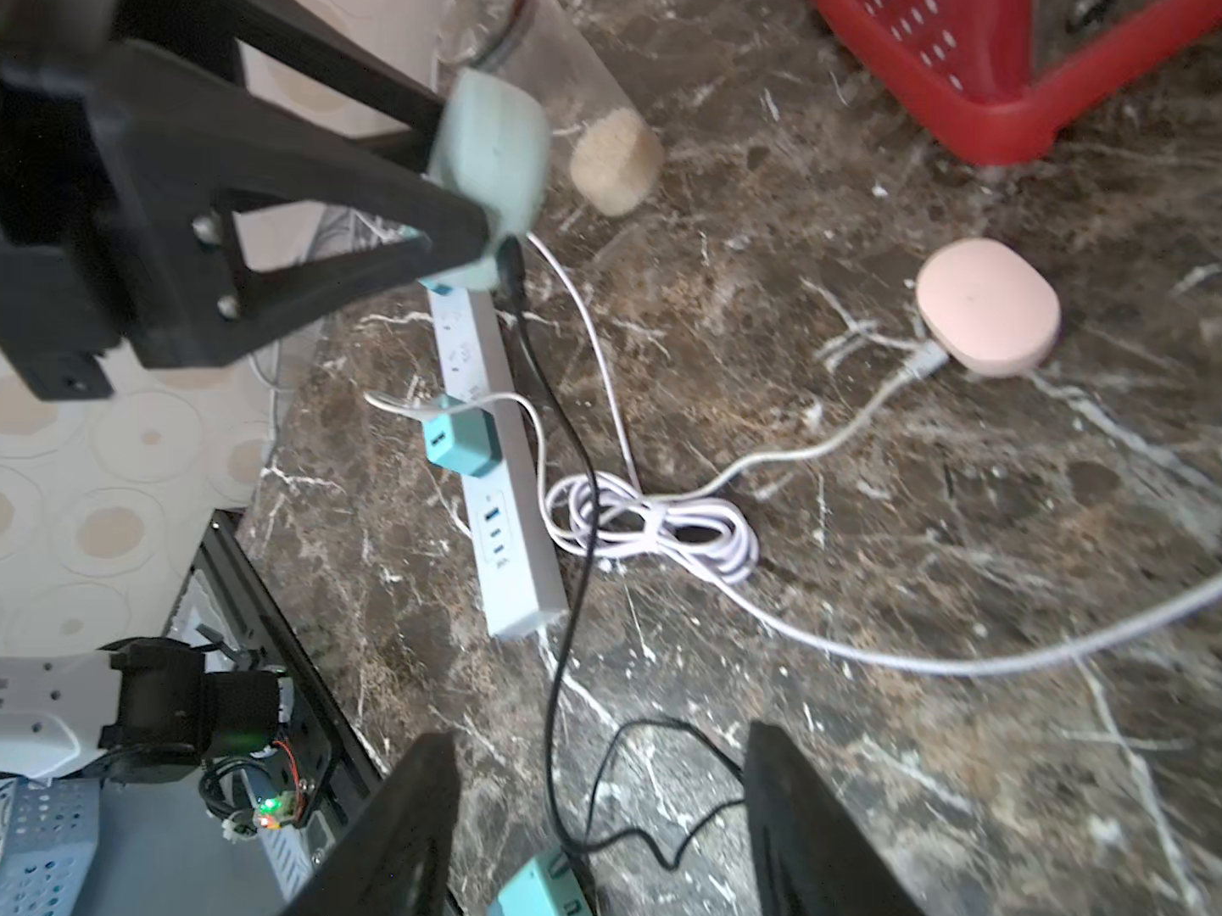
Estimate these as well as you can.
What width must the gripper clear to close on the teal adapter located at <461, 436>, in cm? Roughly 4.6 cm.
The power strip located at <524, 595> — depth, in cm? Close to 34.5 cm.
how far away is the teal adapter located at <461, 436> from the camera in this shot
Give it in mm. The teal adapter located at <461, 436> sits about 362 mm away.
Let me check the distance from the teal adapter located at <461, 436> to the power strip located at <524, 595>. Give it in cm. They're about 10.1 cm apart.
